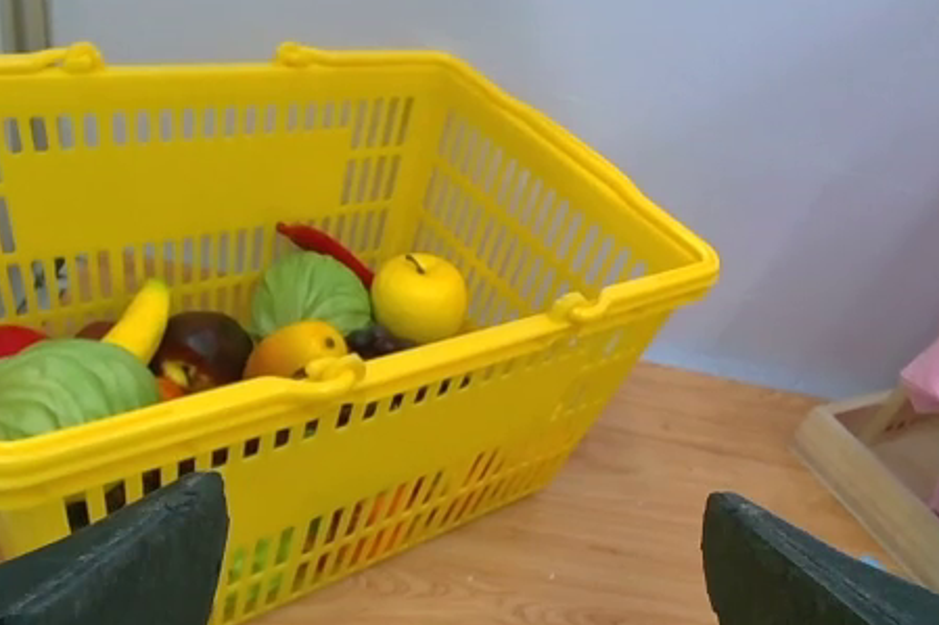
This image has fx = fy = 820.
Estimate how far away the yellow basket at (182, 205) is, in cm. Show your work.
Actual size ≈ 37.5 cm
Edge pixels: (248, 617), (254, 64)
Apparent size = sqrt((254 - 248)^2 + (617 - 64)^2) = 553 px
Distance from the camera = focal length * actual size / apparent size = 820 * 37.5 / 553 = 55.6 cm
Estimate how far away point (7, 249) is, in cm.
54.7
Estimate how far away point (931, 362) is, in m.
0.603
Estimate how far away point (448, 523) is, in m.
0.593
